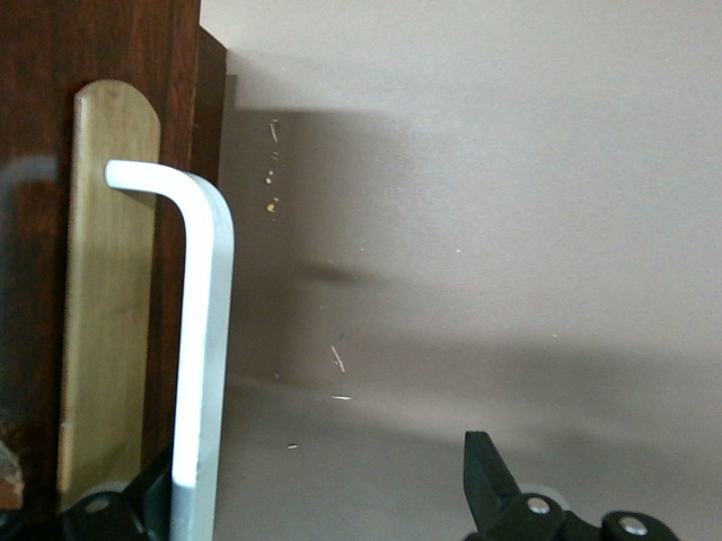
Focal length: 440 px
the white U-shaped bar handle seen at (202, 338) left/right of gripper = left
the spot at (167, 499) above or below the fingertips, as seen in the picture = below
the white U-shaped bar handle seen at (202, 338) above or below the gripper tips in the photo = above
